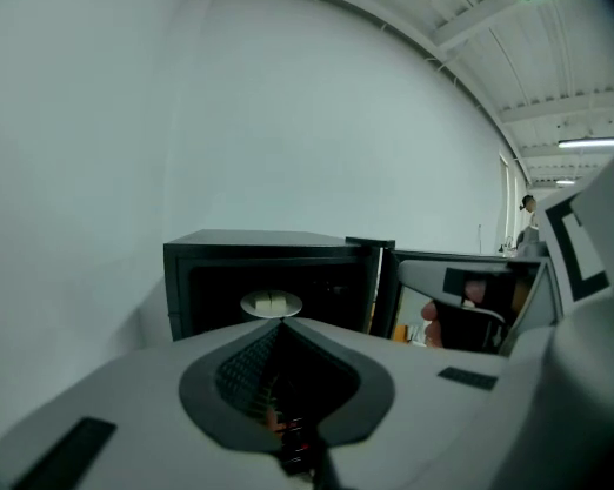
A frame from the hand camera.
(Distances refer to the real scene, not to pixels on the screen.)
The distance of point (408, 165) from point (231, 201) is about 43.1in.
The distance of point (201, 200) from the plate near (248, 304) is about 19.0in.
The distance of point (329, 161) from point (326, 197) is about 7.2in.
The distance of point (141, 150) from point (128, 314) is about 25.4in.
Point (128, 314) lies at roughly 17.9in from the camera.
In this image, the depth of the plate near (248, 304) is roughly 15.1in.
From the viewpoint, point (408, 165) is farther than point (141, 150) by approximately 22.5in.
